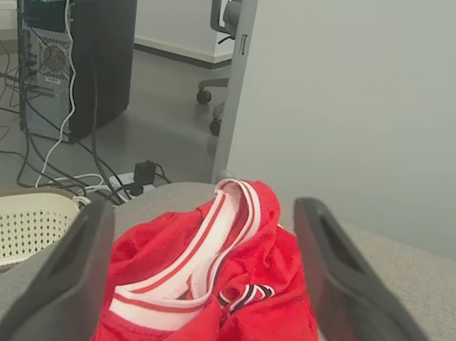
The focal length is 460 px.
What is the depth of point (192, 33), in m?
2.884
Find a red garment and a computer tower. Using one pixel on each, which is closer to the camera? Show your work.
Red garment: pixel (205, 335), depth ≈ 24.5 cm
Computer tower: pixel (98, 47), depth ≈ 151.0 cm
Compare the depths: 24.5 < 151.0
Closer: red garment
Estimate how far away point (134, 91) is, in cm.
224.3
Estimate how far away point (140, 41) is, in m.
3.073
